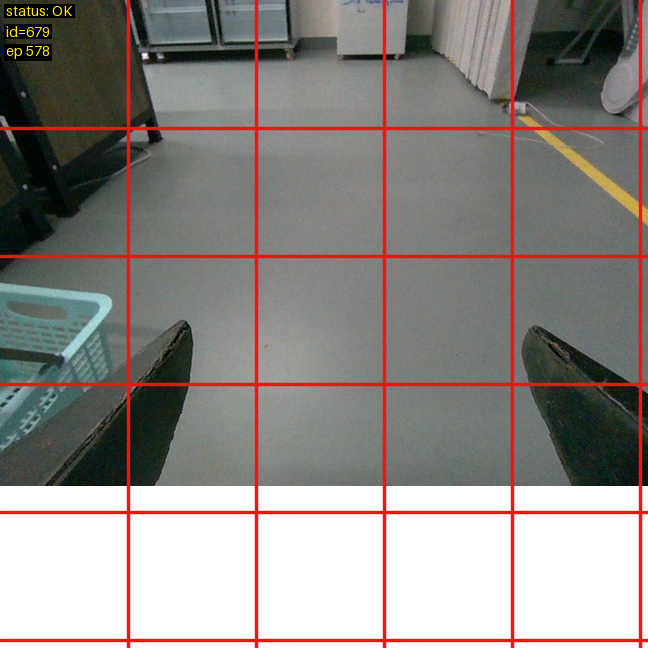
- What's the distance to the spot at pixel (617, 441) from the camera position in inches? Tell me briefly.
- Depth: 3 in.
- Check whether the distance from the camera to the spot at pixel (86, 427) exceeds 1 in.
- yes
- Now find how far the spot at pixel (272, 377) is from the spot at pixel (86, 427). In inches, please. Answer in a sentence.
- It's about 28 in.
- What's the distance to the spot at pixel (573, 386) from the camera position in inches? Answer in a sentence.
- The depth is 3 in.
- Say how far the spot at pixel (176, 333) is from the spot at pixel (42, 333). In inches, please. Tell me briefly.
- Around 29 in.
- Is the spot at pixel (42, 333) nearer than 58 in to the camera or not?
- yes
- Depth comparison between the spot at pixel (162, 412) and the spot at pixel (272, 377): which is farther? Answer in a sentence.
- It's the spot at pixel (272, 377).
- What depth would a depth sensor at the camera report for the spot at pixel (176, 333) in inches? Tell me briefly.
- Roughly 4 in from the viewpoint.
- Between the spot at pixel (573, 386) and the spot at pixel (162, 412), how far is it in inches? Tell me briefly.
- 3 in
